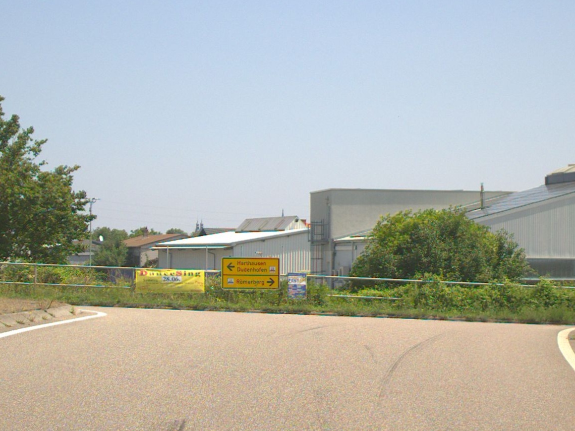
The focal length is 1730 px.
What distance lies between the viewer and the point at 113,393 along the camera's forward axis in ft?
45.2

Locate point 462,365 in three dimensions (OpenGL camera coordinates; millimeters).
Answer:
(1904, -1612, -18758)

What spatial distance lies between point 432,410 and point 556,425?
1010mm

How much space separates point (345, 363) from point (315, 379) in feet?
7.36

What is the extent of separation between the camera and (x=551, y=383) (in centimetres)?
1696

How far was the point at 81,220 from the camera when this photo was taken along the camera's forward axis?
55.8 meters

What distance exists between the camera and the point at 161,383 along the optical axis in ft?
48.7

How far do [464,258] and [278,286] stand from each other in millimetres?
14191

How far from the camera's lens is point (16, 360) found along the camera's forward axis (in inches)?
653

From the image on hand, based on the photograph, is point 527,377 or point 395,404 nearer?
point 395,404

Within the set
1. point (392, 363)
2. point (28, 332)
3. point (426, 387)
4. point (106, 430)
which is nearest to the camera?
point (106, 430)

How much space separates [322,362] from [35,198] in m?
37.8

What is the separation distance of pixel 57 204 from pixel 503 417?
4215 centimetres

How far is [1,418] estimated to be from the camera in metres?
12.2

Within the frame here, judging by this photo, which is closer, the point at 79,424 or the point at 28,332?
the point at 79,424

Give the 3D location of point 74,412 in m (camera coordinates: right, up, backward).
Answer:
(-1.55, -1.42, -12.56)

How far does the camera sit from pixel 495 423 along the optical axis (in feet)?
42.9

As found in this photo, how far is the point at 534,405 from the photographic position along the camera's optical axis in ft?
47.9

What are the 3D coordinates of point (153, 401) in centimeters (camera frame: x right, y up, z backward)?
(-104, -143, -1338)

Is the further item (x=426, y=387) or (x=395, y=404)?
(x=426, y=387)

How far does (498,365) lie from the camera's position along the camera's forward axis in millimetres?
18830

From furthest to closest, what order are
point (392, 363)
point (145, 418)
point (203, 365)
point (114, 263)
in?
point (114, 263)
point (392, 363)
point (203, 365)
point (145, 418)

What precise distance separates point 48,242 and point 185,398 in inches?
1712
